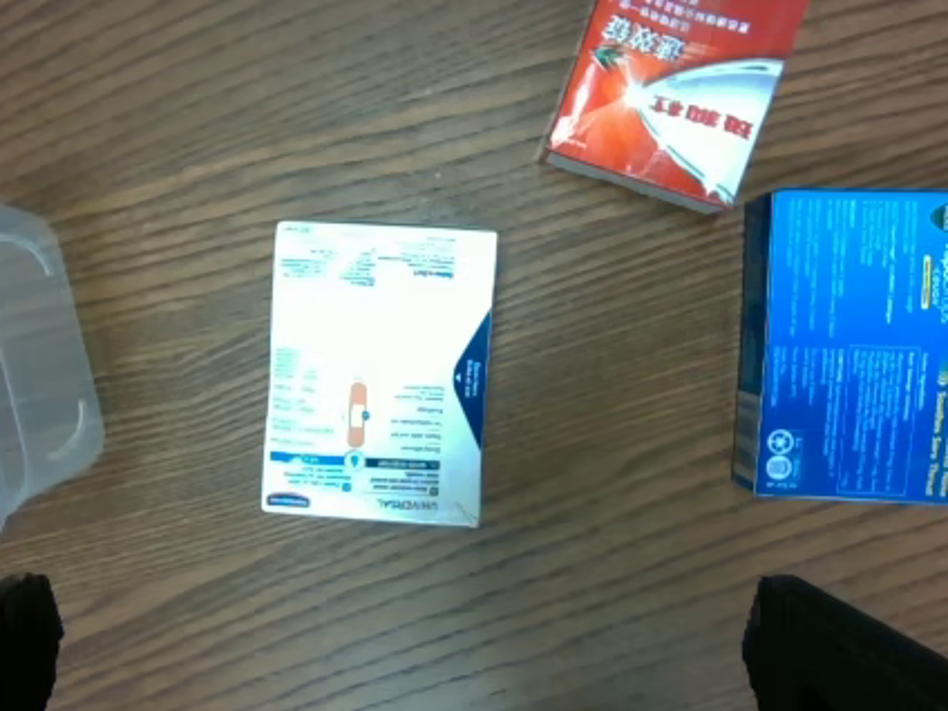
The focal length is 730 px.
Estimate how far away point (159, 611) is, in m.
0.32
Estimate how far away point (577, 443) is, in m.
0.30
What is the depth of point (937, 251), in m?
0.25
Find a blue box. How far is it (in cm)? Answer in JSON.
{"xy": [877, 264], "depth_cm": 25.6}
